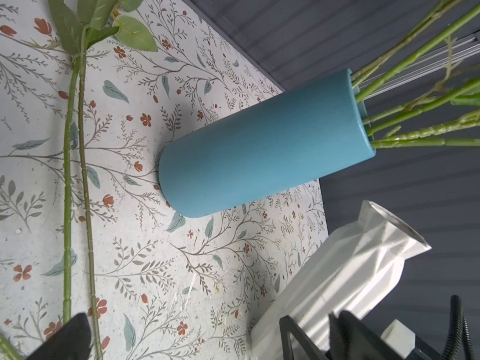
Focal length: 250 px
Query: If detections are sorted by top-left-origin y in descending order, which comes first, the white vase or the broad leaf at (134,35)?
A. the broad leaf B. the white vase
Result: B. the white vase
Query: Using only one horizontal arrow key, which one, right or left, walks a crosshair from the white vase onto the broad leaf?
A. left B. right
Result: A. left
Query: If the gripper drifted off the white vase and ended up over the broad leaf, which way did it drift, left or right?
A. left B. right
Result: A. left
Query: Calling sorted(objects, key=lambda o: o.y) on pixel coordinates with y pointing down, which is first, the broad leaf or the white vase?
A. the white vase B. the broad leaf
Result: B. the broad leaf
